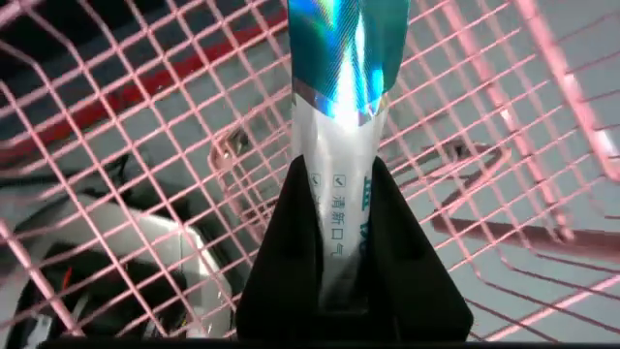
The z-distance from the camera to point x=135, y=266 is 0.668 meters.
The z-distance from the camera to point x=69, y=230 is 0.630 meters.
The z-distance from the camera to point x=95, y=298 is 0.674 meters.
